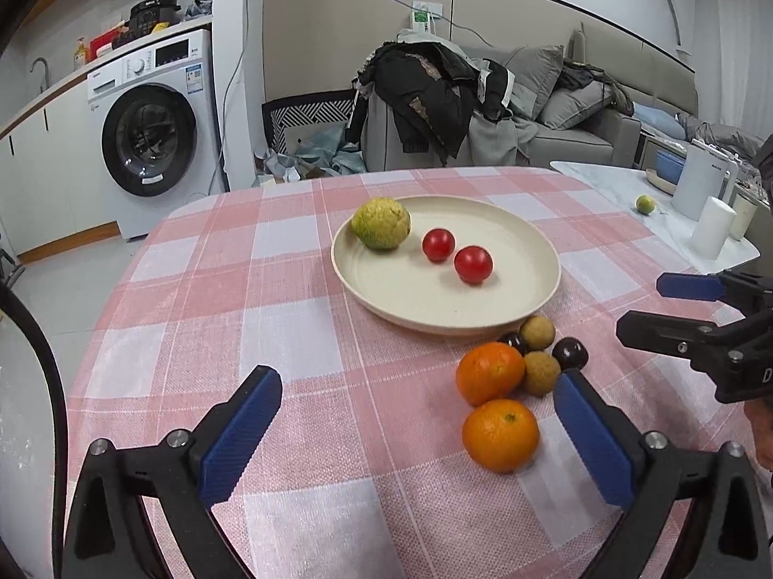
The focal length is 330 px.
Comparing the yellow-green fruit and the small lime, the smaller distance from the camera belongs to the yellow-green fruit.
The estimated width of the yellow-green fruit is 6 centimeters.
The camera sees the washing machine at a depth of 120 centimeters.
